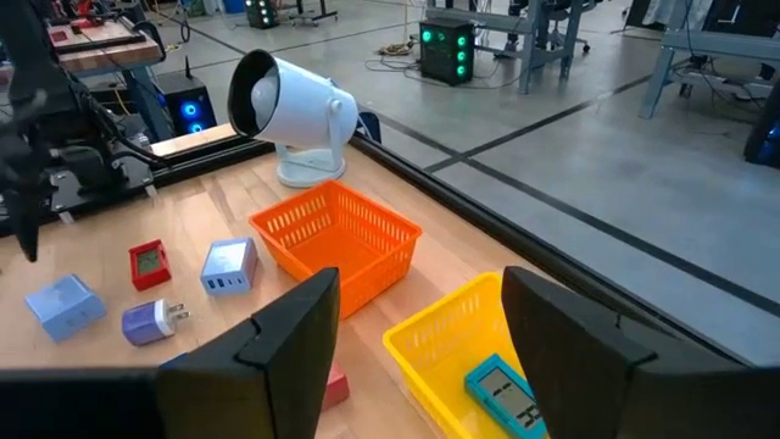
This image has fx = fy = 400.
- Exchanging the blue clock block @ (232, 260) with the small blue-framed display block @ (483, 394), does the blue clock block @ (232, 260) travel toward the image's right or left side?
- Right.
- In a y-up frame laid over the photo, is the y component of the offset vector from the small blue-framed display block @ (483, 394) toward the blue clock block @ (232, 260) positive or negative?
- Positive.
- If the blue clock block @ (232, 260) were pushed a little toward the right edge of the frame, would it get farther from the centre?
- No.
- If the image is covered over from the bottom upward, is the red plug block @ (336, 390) hidden before the blue clock block @ (232, 260)?
- Yes.
